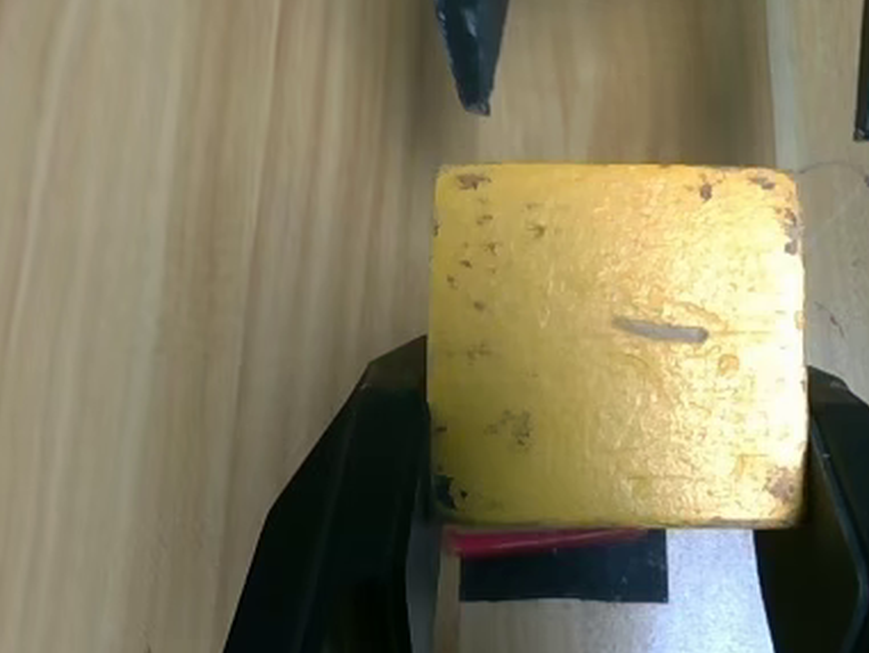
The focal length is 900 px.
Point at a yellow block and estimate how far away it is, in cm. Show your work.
Location: (616, 368)
Edge pixels: (429, 345), (801, 345)
Size in the image = 801 - 429 = 372 px
True size ≈ 4.2 cm
Depth = focal length × true size / size in the image = 900 × 4.2 / 372 = 10.2 cm
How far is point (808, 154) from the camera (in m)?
0.25
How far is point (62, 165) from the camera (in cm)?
24.6
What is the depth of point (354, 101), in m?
0.25
